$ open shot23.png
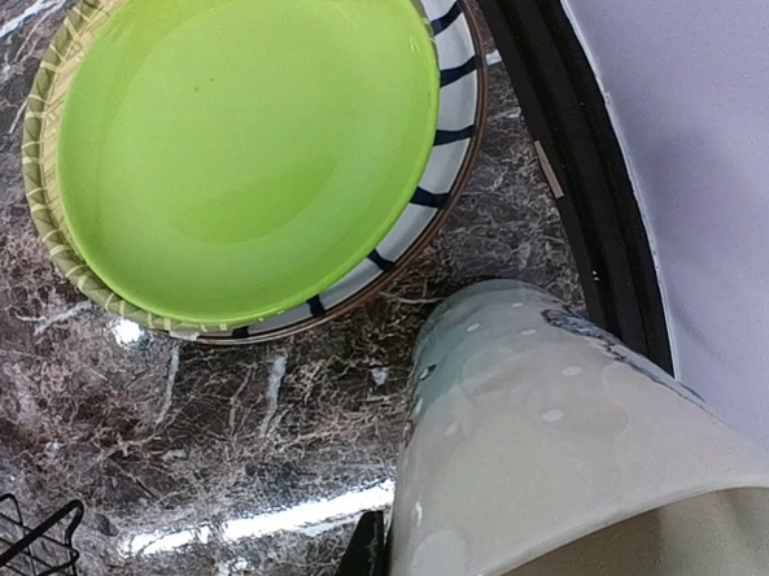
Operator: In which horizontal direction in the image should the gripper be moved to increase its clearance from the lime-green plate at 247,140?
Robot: right
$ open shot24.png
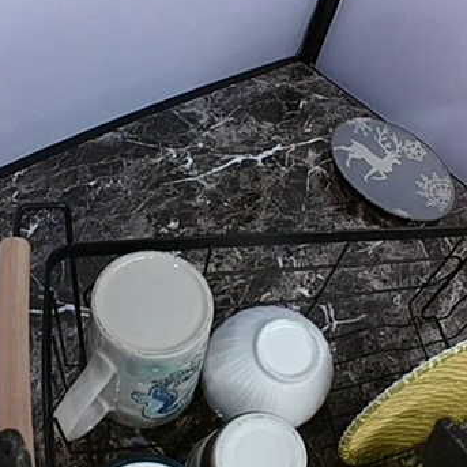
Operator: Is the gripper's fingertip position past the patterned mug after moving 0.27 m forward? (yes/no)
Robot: yes
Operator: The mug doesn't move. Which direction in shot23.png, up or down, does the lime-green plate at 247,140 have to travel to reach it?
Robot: down
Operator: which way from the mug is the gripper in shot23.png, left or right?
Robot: left
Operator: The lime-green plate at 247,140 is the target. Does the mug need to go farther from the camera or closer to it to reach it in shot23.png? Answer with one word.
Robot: farther
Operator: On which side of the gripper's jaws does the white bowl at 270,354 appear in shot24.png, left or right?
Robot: right
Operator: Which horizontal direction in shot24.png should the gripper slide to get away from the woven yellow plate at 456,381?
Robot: left
